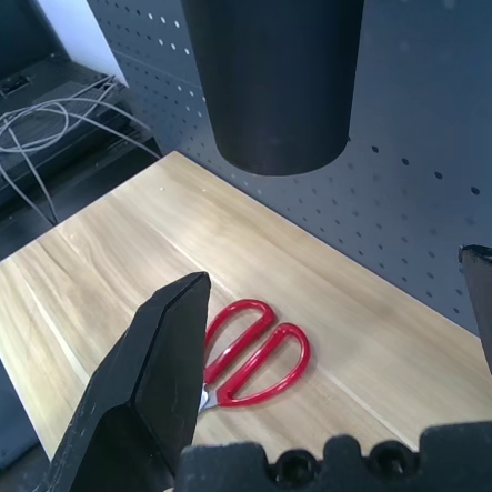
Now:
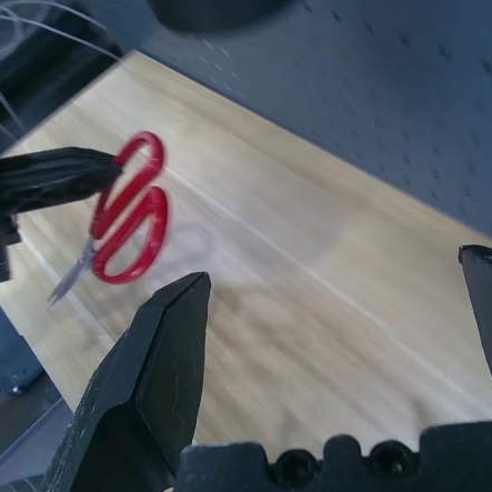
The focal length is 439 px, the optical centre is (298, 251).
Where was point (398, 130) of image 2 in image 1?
[424, 249]
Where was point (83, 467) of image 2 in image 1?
on the gripper
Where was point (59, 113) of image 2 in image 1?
[97, 202]
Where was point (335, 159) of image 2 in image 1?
[359, 267]
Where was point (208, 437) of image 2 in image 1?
out of view
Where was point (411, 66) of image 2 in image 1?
[441, 197]
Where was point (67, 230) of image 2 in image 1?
[94, 316]
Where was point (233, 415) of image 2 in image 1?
out of view
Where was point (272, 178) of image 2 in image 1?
[297, 280]
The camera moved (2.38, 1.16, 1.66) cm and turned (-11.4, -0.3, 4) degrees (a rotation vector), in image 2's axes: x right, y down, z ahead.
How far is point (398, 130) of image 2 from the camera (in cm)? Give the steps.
Match in image 1: (424, 249)
Lens distortion: small
Without the rotation = (424, 249) rotated by (11.4, 0.3, -4) degrees = (426, 151)
Parallax in x = 426 - 398 = 28 px
Pixels from centre = 426 - 298 = 128 px
Depth = (focal length * move right - pixels from centre * move ahead) / parallax = (439 * 2.38 - 128 * 1.66) / 28 = (1044.82 - 212.48) / 28 = 832.34 / 28 = 29.7 cm
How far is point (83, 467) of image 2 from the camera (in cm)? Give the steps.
Match in image 1: it moves with the camera, so can't triangulate
Depth by eye ≈ 6.7 cm
